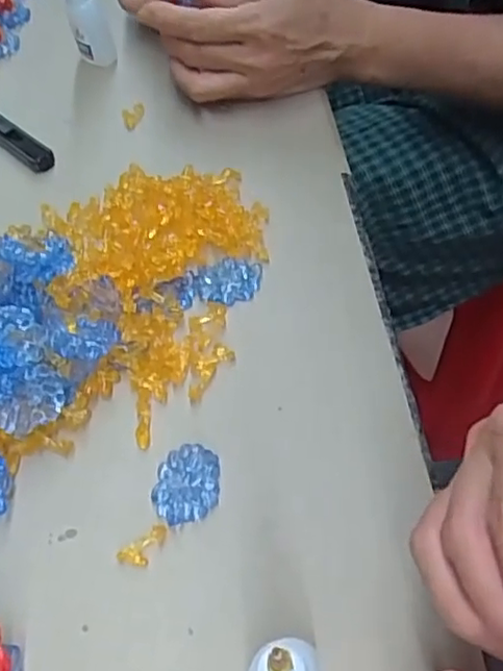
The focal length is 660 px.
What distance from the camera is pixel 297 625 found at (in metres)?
0.28

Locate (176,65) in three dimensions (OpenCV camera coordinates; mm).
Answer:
(-52, -187, 448)

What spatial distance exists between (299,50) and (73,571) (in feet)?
1.13

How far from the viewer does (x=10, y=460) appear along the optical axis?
33.2cm

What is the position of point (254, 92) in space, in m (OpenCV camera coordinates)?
(0.002, -0.172, 0.459)

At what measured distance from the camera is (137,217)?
405 mm

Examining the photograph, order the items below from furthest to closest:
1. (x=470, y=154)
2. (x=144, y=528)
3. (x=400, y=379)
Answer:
1. (x=470, y=154)
2. (x=400, y=379)
3. (x=144, y=528)

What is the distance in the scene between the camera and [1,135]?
1.506 ft

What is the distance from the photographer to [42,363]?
0.33m

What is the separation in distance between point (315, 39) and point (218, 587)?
13.51 inches

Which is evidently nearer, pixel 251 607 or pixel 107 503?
pixel 251 607

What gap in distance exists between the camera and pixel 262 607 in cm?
28.6

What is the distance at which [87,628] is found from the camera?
0.29 meters

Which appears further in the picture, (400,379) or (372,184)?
(372,184)

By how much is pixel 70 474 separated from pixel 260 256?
162 mm

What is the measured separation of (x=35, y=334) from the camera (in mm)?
330

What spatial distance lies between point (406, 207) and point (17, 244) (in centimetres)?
33.5

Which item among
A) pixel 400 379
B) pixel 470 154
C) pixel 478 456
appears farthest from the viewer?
pixel 470 154

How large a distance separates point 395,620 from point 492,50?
0.38m

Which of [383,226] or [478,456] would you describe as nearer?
[478,456]

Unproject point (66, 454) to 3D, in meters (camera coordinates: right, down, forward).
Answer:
(-0.093, 0.059, 0.333)

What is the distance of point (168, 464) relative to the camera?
12.83 inches

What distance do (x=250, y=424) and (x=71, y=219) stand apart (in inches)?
7.40
